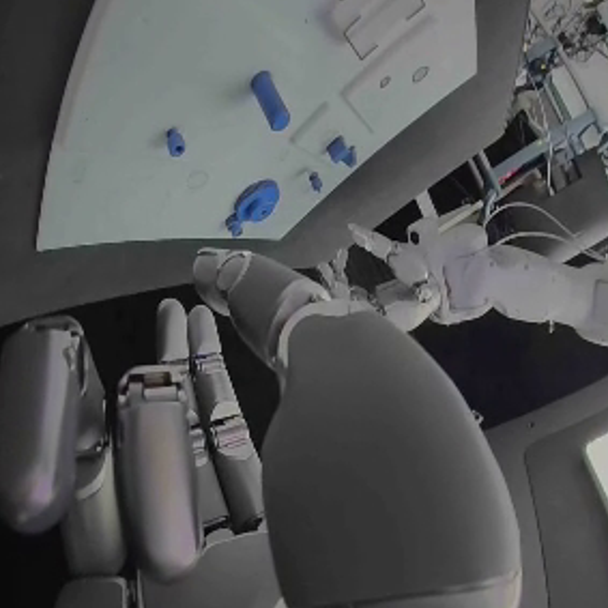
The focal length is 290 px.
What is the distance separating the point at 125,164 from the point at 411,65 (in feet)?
0.915

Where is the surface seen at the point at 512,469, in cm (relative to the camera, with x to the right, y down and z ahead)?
(176.7, 102.5, 189.3)

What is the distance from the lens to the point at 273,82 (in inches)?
8.43

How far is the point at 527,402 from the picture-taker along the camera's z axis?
236.6 cm

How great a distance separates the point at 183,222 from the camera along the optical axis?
308 mm

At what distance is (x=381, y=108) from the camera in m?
0.312

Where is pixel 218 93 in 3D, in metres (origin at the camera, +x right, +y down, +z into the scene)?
(-0.059, -0.124, 0.188)

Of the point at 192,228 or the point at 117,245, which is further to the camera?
the point at 192,228

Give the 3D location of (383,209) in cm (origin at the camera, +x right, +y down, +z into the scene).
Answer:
(20.0, -19.4, 71.4)

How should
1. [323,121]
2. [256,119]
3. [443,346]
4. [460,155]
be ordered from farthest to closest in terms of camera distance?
[443,346], [460,155], [323,121], [256,119]

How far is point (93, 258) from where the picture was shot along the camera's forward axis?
0.261 m

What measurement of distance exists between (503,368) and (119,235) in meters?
3.146

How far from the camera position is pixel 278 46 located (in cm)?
18.6

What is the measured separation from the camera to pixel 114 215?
0.228m

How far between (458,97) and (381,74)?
21.4cm

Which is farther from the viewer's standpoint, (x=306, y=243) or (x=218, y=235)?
(x=306, y=243)

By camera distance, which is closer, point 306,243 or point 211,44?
point 211,44

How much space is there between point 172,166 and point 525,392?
3.251 meters

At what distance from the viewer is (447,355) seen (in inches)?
108.51

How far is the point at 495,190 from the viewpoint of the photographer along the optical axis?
124.7 centimetres

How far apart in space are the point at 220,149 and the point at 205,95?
0.062 m

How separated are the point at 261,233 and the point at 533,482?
2.455m

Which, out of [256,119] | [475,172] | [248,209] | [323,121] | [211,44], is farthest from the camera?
[475,172]
